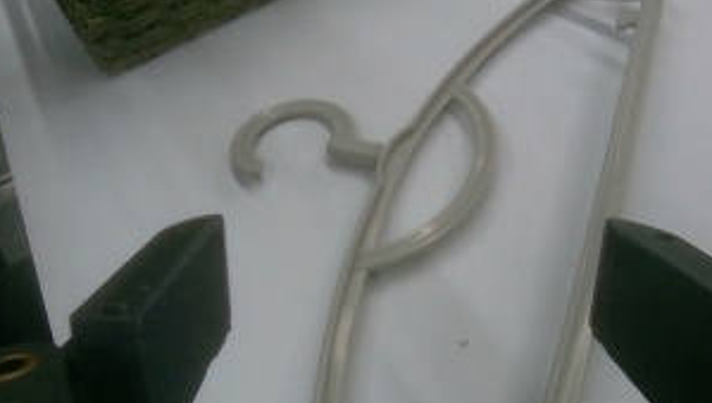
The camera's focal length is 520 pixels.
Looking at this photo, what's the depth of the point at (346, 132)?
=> 270 mm
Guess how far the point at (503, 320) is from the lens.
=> 198 mm
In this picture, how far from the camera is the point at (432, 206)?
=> 237 mm
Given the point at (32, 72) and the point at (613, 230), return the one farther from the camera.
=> The point at (32, 72)
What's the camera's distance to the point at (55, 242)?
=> 258 mm
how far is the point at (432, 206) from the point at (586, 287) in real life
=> 74 mm
